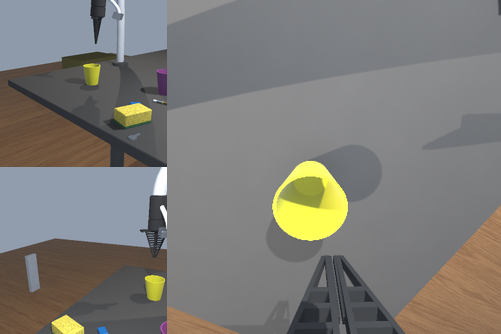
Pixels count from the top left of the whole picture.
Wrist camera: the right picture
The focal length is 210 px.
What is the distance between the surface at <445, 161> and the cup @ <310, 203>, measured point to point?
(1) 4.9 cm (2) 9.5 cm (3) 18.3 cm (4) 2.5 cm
(3) 18.3 cm
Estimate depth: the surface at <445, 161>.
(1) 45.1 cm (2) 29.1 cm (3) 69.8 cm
(2) 29.1 cm
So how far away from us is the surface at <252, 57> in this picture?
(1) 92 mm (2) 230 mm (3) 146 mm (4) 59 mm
(2) 230 mm
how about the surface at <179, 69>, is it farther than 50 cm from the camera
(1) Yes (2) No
(2) No
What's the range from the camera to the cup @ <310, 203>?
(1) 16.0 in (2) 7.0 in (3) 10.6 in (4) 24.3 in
(3) 10.6 in
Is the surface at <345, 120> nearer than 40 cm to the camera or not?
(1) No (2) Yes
(2) Yes
